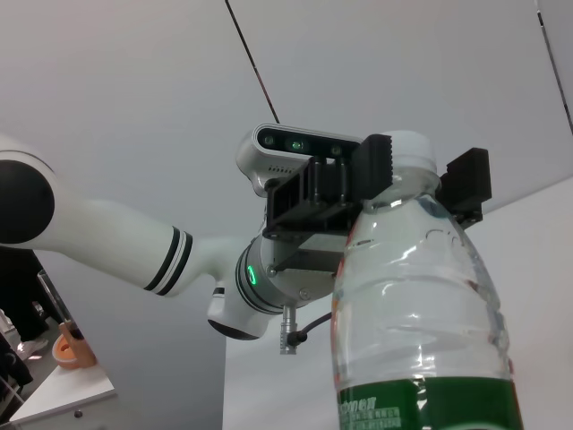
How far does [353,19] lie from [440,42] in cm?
13.1

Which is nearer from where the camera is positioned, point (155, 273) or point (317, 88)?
point (155, 273)

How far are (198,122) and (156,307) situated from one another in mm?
287

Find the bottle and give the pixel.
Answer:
(421, 313)

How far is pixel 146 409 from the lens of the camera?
86.8 centimetres

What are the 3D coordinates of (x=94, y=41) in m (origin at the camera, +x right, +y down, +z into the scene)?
(-0.265, -0.234, 0.734)

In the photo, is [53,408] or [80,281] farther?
[53,408]

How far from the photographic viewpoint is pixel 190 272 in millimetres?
497

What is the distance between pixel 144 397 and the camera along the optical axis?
2.828 ft

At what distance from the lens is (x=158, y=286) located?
1.606 ft

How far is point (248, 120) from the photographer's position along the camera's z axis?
0.78 metres

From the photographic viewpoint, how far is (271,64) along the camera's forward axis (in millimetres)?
764

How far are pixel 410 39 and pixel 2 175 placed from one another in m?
0.57

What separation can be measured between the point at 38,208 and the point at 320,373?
33.8 centimetres

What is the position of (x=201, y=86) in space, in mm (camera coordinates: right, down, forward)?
(-127, -182, 762)

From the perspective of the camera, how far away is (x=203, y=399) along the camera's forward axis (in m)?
0.87

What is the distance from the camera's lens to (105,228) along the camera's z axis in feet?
1.52

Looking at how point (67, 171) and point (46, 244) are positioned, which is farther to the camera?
point (67, 171)
